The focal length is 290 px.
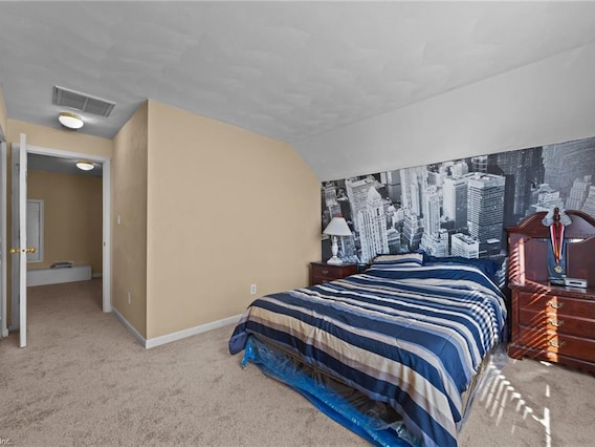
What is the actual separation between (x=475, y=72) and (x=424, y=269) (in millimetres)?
1884

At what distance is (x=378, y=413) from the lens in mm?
1643

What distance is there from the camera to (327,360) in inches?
70.5

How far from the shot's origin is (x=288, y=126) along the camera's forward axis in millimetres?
3568

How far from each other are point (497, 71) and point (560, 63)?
1.34ft

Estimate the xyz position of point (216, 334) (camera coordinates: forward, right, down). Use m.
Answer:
(3.17, -0.88, 1.21)

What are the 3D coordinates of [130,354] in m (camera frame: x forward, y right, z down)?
(2.71, -1.53, 1.20)

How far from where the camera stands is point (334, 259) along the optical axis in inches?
168

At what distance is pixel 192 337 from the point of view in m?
3.10

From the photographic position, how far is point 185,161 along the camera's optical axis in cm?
318

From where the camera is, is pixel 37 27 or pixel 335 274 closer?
pixel 37 27

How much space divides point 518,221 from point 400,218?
1.28 meters

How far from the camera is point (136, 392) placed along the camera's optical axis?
2.08 meters

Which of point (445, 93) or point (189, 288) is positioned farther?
point (189, 288)

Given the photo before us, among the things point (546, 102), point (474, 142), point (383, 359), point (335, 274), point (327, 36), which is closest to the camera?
point (383, 359)

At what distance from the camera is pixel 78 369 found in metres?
2.43

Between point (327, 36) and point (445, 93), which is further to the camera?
point (445, 93)

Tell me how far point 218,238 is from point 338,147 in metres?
1.99

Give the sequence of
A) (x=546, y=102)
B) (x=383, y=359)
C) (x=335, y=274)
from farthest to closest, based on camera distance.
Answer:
(x=335, y=274) > (x=546, y=102) > (x=383, y=359)

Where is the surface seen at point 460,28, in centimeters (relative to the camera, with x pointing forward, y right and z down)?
(178, 105, -124)

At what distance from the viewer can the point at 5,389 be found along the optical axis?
213cm

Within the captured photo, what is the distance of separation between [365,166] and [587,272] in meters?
2.57

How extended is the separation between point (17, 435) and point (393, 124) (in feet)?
12.6
